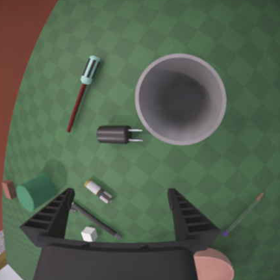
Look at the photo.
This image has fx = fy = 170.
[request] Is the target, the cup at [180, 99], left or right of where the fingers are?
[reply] Right
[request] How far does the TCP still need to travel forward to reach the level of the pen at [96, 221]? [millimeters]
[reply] 71 millimeters
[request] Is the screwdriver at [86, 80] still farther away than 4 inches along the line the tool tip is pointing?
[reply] Yes
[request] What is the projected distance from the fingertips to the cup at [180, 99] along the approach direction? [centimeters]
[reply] 9.6 centimeters
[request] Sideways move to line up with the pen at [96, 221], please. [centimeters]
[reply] Left by 5.1 centimeters
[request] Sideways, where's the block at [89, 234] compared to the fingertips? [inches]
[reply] Left by 2.6 inches
